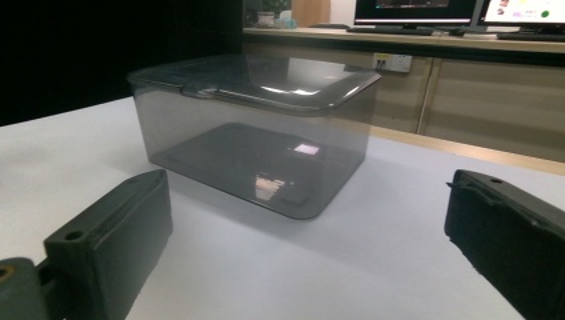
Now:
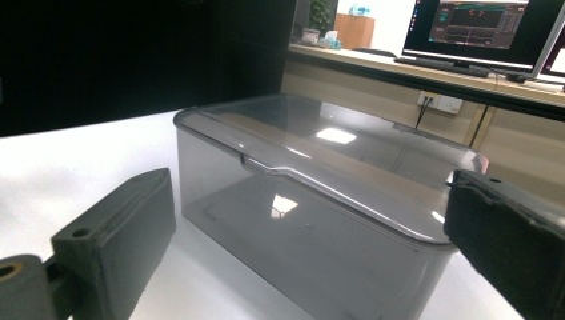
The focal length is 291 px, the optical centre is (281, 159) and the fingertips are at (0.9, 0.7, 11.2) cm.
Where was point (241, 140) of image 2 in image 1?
[180, 79]
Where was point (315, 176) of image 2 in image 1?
[235, 90]
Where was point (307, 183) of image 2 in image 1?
[228, 96]
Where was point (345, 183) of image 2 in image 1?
[257, 91]
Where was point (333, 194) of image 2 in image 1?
[247, 98]
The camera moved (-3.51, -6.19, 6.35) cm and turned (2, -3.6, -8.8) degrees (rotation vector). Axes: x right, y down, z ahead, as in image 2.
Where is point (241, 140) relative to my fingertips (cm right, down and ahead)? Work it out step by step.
Same point in image 1: (180, 79)
Lens distortion: small
Corrected for the turn = (180, 79) rotated by (-2, 3.6, 8.8) degrees = (213, 78)
Disparity in y = 78 - 140 = -62 px
Pixels from centre = 78 - 159 = -81 px
Depth = (focal length * move down - pixels from centre * move ahead) / disparity = (291 * (-6.19) - (-81) * 6.35) / (-62) = (-1801.29 - (-514.35)) / (-62) = -1286.94 / (-62) = 20.8 cm
Right of the camera = (x - centre x) * depth / focal length = (241 - 281) * 20.8 / 291 = -2.9 cm
Down from the camera = (y - centre y) * depth / focal length = (140 - 159) * 20.8 / 291 = -1.4 cm
Offset = (right, down, depth) - fingertips = (-2.9, -1.4, 20.8) - (0.9, 0.7, 11.2) = (-3.8, -2.1, 9.6) cm
Between the fingers? no
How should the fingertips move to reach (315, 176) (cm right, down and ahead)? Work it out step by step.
Same point in image 1: (235, 90)
Lens distortion: small
Corrected for the turn = (235, 90) rotated by (-2, 3.6, 8.8) degrees = (264, 96)
Disparity in y = 96 - 176 = -80 px
Pixels from centre = 96 - 159 = -63 px
Depth = (focal length * move down - pixels from centre * move ahead) / disparity = (291 * (-6.19) - (-63) * 6.35) / (-80) = (-1801.29 - (-400.05)) / (-80) = -1401.24 / (-80) = 17.5 cm
Right of the camera = (x - centre x) * depth / focal length = (315 - 281) * 17.5 / 291 = 2.0 cm
Down from the camera = (y - centre y) * depth / focal length = (176 - 159) * 17.5 / 291 = 1.0 cm
Offset = (right, down, depth) - fingertips = (2.0, 1.0, 17.5) - (0.9, 0.7, 11.2) = (1.1, 0.3, 6.3) cm
Between the fingers? no
